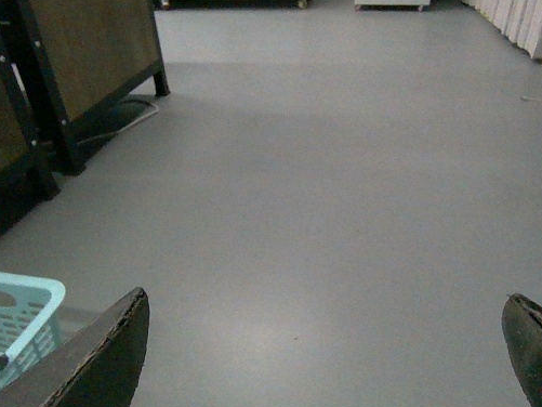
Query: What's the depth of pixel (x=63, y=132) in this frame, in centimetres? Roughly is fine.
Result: 115 cm
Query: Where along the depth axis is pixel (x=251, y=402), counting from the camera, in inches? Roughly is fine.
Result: 25 in
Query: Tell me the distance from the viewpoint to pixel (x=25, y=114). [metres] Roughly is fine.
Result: 1.03 m
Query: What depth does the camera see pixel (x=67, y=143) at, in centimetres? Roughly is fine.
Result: 117 cm
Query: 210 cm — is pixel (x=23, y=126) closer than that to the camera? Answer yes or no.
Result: yes
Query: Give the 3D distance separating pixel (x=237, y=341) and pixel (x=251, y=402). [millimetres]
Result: 115 mm
